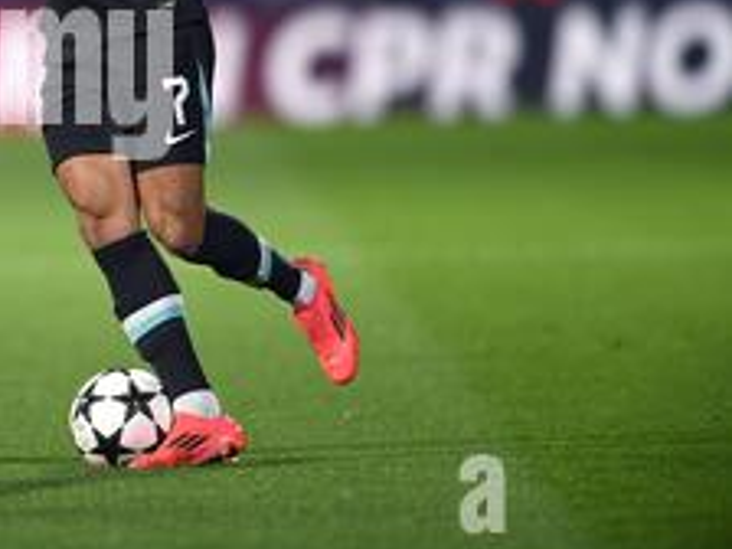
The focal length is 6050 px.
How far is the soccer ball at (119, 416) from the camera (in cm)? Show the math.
Opposite edges: (68, 416), (171, 416)
Actual span: about 31.1 cm
Span in the image = 171 - 68 = 103 px
Depth = focal length * actual span / span in the image = 6050 * 31.1 / 103 = 1826.7 cm
